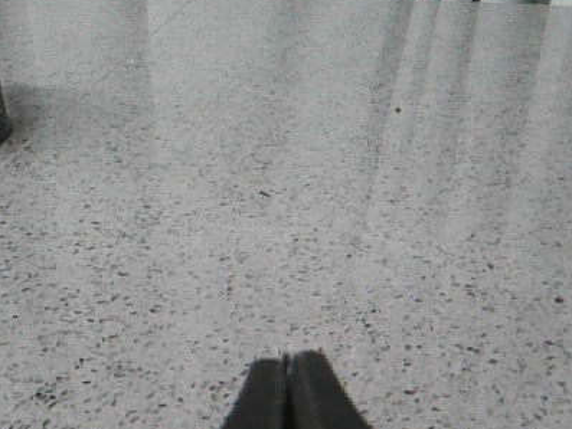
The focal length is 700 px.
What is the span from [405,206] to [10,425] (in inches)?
6.88

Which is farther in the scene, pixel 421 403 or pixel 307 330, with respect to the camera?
pixel 307 330

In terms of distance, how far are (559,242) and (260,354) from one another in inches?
5.19

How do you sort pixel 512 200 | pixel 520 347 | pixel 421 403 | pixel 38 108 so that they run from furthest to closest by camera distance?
pixel 38 108, pixel 512 200, pixel 520 347, pixel 421 403

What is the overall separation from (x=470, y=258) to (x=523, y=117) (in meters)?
0.15

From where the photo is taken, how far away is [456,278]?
10.00 inches

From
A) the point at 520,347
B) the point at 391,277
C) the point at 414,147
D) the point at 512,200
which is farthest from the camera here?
the point at 414,147

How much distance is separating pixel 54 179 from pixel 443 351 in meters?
0.19

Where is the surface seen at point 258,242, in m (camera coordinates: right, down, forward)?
(-0.011, 0.011, 0.274)

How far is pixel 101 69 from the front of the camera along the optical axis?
1.452 ft

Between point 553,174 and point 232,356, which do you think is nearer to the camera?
point 232,356

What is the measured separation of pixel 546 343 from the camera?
0.22 m

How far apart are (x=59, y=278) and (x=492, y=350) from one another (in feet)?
0.49

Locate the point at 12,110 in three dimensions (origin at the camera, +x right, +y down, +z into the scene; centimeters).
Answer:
(-14.8, -5.6, 38.5)

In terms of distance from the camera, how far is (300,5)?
1.906ft

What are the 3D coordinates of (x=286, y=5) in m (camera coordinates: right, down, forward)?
(0.000, -0.172, 0.580)

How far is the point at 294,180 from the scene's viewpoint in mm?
318

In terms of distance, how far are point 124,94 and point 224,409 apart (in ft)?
0.84

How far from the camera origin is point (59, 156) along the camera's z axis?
0.34m

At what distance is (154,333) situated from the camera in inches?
8.95

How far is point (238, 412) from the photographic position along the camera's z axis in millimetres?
93

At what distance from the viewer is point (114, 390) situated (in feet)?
0.67

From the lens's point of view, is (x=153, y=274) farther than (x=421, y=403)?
Yes
